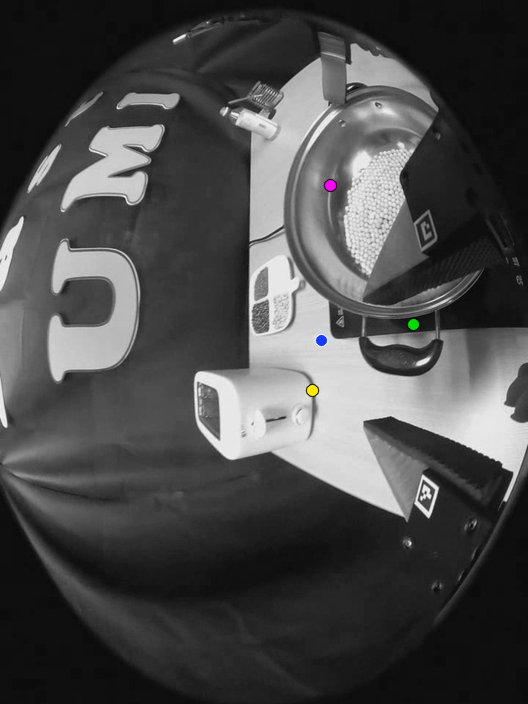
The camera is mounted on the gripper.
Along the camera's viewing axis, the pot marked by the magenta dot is 214 millimeters out.
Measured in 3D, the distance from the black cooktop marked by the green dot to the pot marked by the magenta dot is 189 millimeters.
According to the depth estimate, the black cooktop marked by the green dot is 194 millimeters from the camera.
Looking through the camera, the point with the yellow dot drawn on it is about 365 millimeters away.
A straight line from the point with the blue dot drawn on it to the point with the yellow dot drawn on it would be 83 millimeters long.
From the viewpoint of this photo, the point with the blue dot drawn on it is 353 millimeters away.
